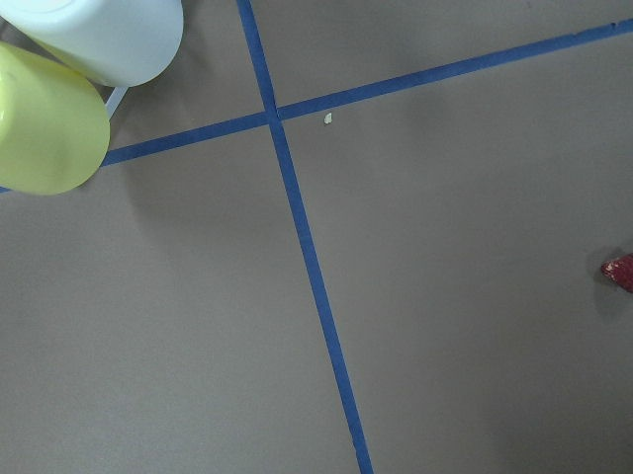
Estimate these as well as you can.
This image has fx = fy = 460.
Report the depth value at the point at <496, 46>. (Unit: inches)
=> The camera is 13.3 inches from the point at <496, 46>.
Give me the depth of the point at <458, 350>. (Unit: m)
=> The depth is 0.351 metres.
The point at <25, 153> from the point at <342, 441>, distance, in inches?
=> ~11.3 inches
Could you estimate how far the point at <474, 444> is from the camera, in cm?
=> It's roughly 35.7 centimetres from the lens.
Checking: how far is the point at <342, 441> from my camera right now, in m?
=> The point at <342, 441> sits about 0.352 metres away.
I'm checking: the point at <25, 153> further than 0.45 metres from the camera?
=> no
